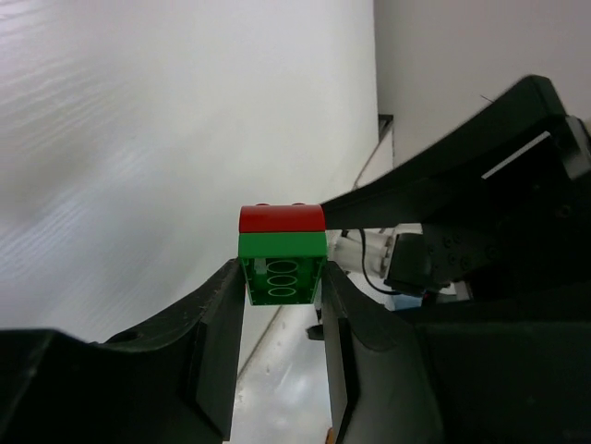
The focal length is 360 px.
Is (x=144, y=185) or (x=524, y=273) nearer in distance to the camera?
(x=524, y=273)

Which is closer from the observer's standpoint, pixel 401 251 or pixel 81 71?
pixel 81 71

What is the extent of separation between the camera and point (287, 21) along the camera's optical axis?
1.145 feet

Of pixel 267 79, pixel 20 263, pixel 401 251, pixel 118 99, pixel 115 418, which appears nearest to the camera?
pixel 115 418

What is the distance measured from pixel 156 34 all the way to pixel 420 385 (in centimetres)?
24.9

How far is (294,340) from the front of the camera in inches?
18.90

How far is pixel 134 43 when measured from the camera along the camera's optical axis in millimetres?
211

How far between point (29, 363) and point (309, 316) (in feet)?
1.639

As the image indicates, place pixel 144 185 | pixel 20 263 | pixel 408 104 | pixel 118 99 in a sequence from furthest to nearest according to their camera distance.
pixel 408 104, pixel 144 185, pixel 118 99, pixel 20 263

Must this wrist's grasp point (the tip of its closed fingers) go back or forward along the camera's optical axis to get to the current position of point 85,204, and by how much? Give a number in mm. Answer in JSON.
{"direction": "forward", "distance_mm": 53}

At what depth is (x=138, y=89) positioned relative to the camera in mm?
219

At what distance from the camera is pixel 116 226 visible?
222 millimetres

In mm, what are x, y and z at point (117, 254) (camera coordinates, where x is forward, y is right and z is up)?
(226, -114, -20)

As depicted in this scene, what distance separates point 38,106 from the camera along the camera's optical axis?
17.3cm

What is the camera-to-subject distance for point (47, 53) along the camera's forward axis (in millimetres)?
172

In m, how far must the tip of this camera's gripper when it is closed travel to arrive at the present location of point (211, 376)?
0.065

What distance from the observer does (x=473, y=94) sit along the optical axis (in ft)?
2.037

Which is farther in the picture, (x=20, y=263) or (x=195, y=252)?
(x=195, y=252)

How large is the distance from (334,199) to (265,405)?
35.1 cm

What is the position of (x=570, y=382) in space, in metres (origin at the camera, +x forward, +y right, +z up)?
(0.031, 0.023, -0.014)

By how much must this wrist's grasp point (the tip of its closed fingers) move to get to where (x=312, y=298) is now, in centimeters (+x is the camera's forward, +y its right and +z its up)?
(2.4, 1.3, -1.8)

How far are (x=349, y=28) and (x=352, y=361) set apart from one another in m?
0.509

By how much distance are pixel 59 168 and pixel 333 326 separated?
0.557 feet

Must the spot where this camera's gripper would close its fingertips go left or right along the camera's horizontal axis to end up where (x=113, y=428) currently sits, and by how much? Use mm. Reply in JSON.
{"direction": "left", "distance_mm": 19}

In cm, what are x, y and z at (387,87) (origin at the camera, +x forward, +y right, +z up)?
(67.7, 16.6, 25.3)

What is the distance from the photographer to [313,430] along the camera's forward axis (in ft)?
2.038

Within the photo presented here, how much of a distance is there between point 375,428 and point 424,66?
2.205ft
